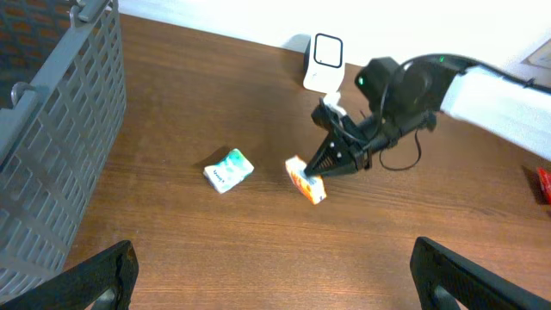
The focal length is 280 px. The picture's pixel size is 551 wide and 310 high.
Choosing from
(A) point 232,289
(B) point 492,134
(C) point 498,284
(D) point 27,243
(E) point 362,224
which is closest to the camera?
(C) point 498,284

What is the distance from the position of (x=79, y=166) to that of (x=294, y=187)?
34.6 centimetres

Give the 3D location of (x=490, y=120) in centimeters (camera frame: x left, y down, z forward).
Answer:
(-24.8, -4.0, 32.1)

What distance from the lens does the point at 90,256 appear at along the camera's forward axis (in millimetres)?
398

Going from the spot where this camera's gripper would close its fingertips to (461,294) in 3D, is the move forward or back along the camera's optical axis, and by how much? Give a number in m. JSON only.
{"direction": "back", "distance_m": 0.024}

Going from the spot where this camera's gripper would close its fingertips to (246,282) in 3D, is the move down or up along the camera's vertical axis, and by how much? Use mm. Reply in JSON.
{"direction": "down", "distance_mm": 164}

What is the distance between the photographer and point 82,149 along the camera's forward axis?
1.113 ft

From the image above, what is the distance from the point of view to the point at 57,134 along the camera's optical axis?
0.267 metres

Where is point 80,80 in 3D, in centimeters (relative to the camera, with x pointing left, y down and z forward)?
(20.5, -7.8, 28.9)

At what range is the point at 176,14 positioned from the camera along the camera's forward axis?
26.37 inches

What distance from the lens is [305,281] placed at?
1.501 feet

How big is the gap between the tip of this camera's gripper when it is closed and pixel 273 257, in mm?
393

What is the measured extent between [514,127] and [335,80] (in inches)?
16.06

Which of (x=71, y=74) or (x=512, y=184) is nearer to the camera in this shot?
(x=71, y=74)

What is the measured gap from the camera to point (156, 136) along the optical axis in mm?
520

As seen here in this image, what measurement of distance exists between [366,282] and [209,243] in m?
0.277

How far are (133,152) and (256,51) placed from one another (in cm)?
39.5

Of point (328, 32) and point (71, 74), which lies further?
point (328, 32)

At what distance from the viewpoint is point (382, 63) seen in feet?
1.423

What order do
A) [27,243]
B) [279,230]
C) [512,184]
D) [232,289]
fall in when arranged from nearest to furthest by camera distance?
[27,243] → [232,289] → [279,230] → [512,184]

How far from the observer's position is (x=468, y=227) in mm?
601

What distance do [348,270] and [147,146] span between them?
1.375 feet

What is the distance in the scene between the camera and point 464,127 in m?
0.776

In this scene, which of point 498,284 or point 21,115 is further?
point 21,115

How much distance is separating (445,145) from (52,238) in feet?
2.666

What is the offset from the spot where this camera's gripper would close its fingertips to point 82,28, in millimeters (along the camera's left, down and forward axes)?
(181, -152, 164)

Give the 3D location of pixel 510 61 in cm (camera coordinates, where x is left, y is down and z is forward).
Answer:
(-66.7, -26.8, 79.0)
